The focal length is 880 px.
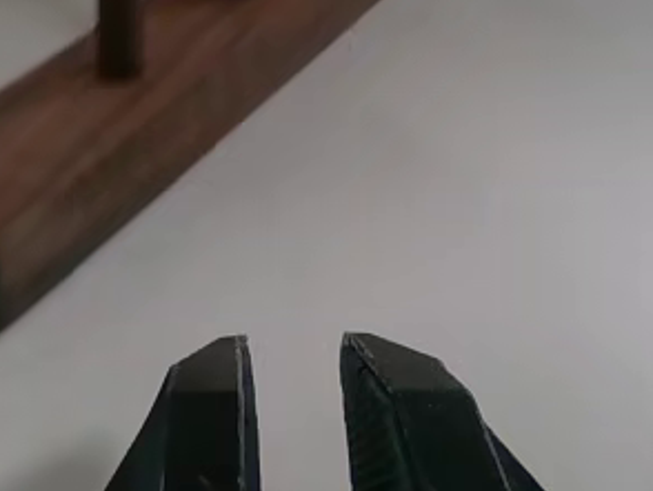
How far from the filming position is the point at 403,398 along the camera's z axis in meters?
0.080

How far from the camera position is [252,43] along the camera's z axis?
165 millimetres

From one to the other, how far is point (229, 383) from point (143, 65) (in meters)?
0.083

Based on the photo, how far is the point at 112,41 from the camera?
0.459ft

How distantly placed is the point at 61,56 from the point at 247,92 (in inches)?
1.52

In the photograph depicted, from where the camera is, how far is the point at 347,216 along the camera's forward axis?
16.3cm

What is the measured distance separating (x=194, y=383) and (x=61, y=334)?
59 mm

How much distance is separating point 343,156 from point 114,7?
0.057 m

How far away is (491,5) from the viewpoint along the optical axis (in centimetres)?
22.4

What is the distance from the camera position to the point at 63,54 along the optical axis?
0.148m

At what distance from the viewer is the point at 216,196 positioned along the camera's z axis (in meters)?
0.161

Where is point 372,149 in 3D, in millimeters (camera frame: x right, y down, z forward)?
(9, -19, 178)

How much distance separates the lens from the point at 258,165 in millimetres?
169

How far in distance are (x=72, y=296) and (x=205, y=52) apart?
5.0cm

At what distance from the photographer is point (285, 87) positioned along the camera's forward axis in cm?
18.7

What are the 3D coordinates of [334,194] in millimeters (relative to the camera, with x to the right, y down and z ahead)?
(1, -10, 167)

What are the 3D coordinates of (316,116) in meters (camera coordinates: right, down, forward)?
(-0.002, -0.026, 0.182)
